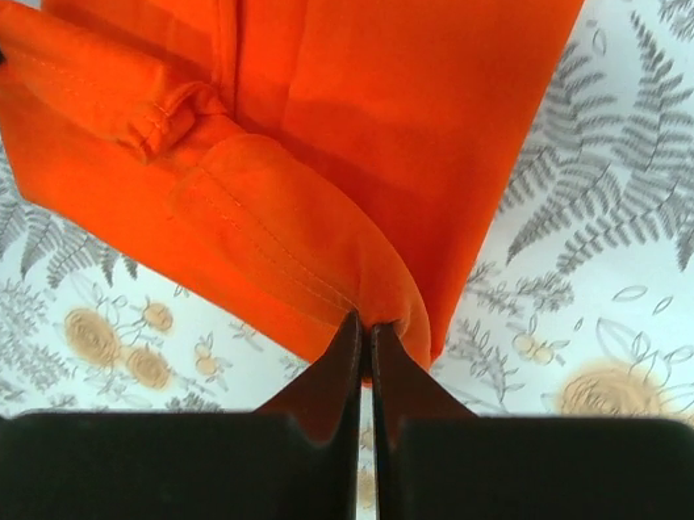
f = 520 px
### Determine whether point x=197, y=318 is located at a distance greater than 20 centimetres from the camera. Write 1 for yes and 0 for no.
1

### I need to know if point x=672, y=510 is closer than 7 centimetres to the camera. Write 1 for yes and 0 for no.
1

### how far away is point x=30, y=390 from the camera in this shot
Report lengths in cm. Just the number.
36.2

